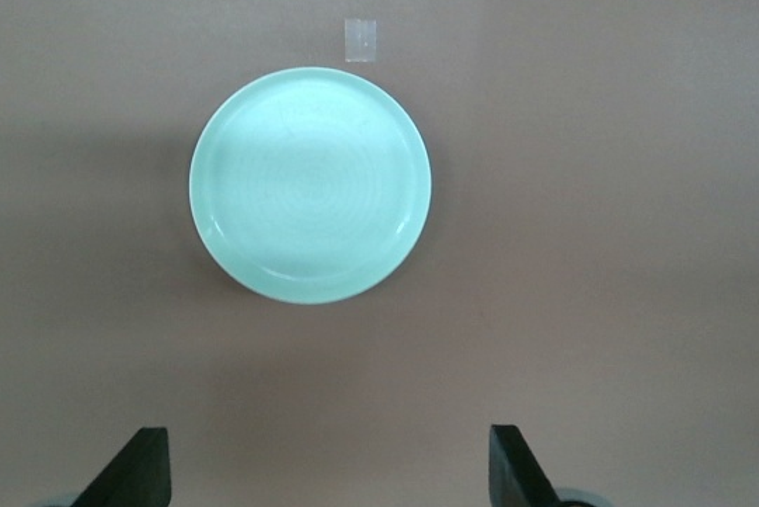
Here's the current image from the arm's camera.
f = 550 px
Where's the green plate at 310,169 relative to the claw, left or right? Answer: left
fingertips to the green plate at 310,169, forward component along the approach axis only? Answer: ~27.3 cm
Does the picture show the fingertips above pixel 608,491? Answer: yes
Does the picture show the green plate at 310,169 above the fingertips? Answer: yes
